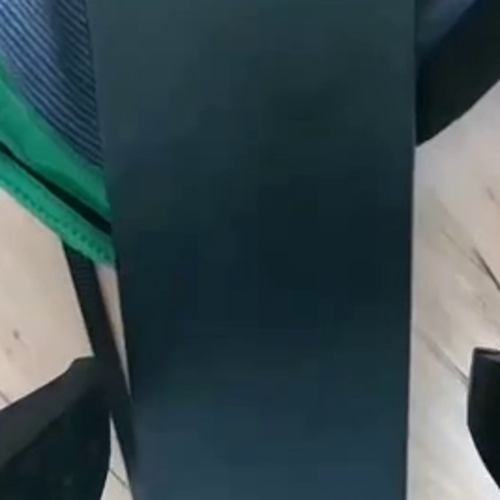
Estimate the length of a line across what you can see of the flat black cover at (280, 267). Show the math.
Physical size ~ 4.2 cm
Opposite edges: (117, 267), (409, 267)
Size in the image = 409 - 117 = 292 px
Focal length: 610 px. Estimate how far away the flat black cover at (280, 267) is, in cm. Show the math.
Distance from the camera = focal length * physical size / size in the image = 610 * 4.2 / 292 = 8.8 cm
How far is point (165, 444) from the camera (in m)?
0.094
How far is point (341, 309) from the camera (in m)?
0.087
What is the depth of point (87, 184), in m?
0.101
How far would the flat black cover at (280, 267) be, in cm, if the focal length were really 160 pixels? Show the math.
Distance from the camera = focal length * physical size / size in the image = 160 * 4.2 / 292 = 2.3 cm
